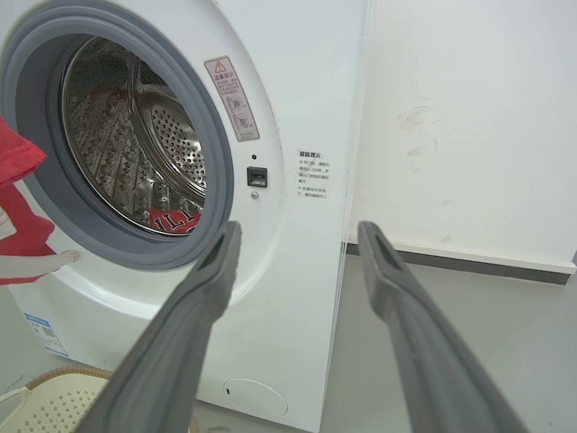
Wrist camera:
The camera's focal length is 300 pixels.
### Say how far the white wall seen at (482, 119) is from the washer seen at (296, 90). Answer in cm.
70.2

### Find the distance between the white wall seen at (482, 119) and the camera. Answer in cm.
73.7

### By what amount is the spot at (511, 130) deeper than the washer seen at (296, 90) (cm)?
47.0

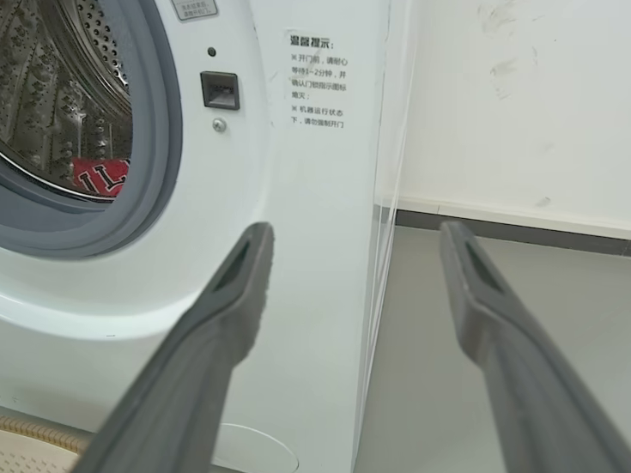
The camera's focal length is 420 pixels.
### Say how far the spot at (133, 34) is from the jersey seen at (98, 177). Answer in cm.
32.4

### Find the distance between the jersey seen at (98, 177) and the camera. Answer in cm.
52.5

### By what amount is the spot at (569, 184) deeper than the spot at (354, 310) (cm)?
48.6

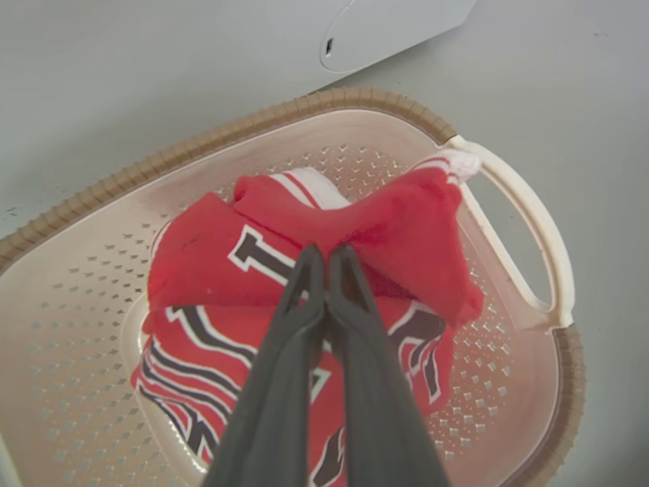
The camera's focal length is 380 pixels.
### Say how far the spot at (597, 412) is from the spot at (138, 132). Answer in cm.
45.5

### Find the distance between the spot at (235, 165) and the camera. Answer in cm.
23.3

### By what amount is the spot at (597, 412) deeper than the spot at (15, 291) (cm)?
13.2

